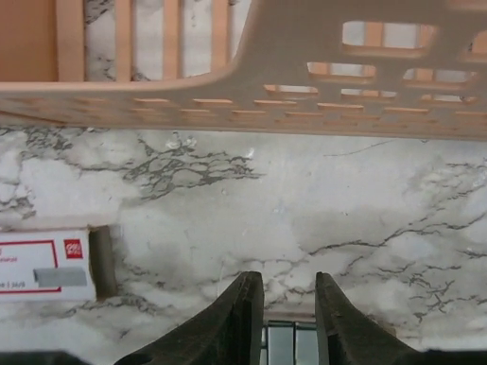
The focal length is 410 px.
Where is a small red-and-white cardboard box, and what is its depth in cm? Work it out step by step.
Position in the image: (27, 265)
Endpoints: (36, 230), (37, 299)
Size in the image = √((37 - 36)² + (299 - 230)²) = 69 px
Physical size ≈ 3.5 cm
Distance = focal length · physical size / size in the image = 410 · 3.5 / 69 = 20.8 cm
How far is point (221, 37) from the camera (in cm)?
19.3
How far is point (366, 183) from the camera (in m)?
0.20
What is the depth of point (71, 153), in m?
0.21
